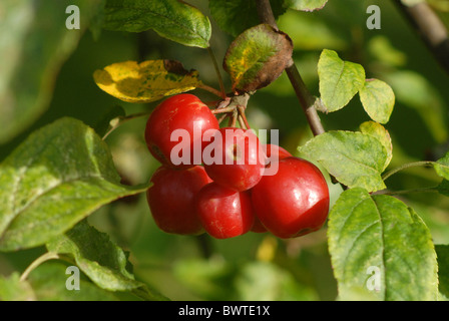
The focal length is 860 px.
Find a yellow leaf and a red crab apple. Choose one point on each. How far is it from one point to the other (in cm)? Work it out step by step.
Yellow leaf: pixel (145, 80), depth ≈ 30.8 cm
Red crab apple: pixel (292, 199), depth ≈ 30.1 cm
Offset in the image plane ≈ 6.7 cm
Depth offset = 30.8 - 30.1 = 0.7 cm
Total distance = √(offset in the image plane² + depth offset²) = √(6.7² + 0.7²) = 6.7 cm
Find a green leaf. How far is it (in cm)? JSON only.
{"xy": [99, 260], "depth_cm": 30.4}
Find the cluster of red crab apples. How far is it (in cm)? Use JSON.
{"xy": [228, 178], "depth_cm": 29.5}
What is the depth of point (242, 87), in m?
0.305
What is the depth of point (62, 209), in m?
0.260
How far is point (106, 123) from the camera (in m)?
0.327
